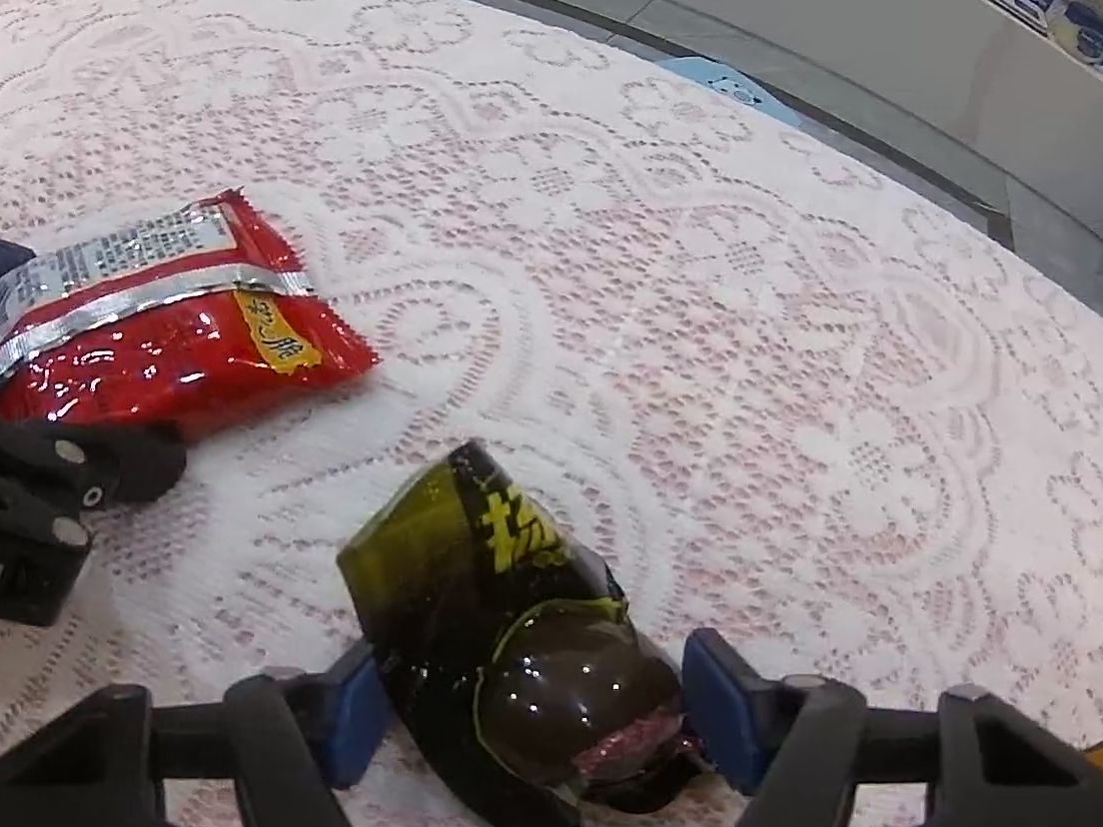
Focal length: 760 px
Give your best guess for how wide the green packet @ (533, 698) is.
Options: 5 cm | 9 cm
5 cm
Range to the red meat snack packet @ (188, 317)?
Options: 30 cm | 17 cm
17 cm
